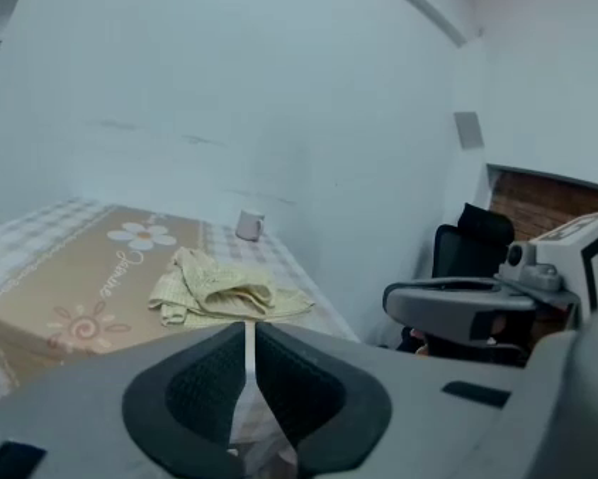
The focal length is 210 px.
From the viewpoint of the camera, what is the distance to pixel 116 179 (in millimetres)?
543

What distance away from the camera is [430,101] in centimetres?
94.7

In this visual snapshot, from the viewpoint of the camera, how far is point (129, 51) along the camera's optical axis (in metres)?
0.404

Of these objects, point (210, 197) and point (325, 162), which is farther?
point (325, 162)

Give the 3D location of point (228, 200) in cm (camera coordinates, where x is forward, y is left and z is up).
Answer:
(73.4, 25.1, 14.1)

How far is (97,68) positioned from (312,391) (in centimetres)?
95.4

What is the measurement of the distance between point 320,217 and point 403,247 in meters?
0.581

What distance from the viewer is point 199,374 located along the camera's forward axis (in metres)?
0.064

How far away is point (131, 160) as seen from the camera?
54.5cm

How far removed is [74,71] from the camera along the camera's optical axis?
0.336 meters

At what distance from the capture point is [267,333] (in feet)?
0.330

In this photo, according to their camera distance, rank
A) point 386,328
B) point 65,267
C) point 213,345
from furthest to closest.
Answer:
point 386,328 > point 65,267 > point 213,345

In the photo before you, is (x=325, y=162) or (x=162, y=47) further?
(x=325, y=162)

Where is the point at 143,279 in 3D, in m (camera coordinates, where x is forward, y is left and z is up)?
(0.314, 0.270, -0.079)

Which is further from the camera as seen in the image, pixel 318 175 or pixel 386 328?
pixel 386 328

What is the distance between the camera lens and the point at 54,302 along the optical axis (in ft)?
0.561

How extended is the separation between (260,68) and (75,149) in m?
0.723

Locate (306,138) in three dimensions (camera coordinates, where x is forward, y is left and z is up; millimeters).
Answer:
(766, -41, 380)

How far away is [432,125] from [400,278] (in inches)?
33.95

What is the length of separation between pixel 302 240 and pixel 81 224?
785 millimetres

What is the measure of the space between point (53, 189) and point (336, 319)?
1007 millimetres

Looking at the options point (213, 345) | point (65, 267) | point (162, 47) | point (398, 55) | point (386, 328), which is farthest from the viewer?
point (386, 328)

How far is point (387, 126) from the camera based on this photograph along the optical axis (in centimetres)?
89.1
